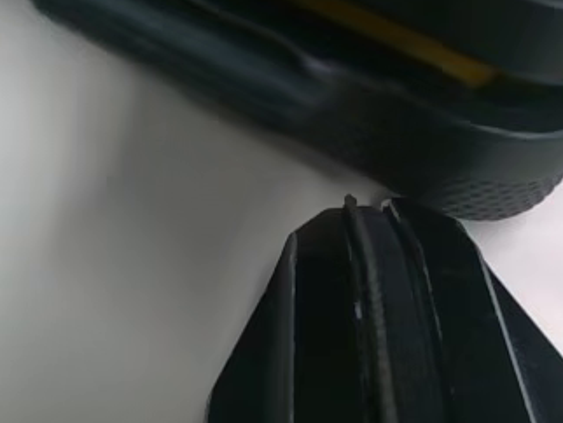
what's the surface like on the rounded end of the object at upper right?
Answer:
Textured with small raised bumps.
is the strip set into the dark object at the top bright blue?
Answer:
No, it's a dull yellow.
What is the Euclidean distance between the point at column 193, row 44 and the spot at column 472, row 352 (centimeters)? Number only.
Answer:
4.9
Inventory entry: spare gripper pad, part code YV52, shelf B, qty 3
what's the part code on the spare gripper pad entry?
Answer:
The part code is YV52.
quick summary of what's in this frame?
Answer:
A close-up of a black gripper pointing up toward a dark object with a rounded, textured end, against a plain pale grey background.
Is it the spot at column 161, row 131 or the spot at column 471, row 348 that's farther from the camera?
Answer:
spot at column 161, row 131
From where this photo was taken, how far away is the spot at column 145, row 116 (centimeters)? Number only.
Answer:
9.7
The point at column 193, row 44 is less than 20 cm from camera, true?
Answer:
yep
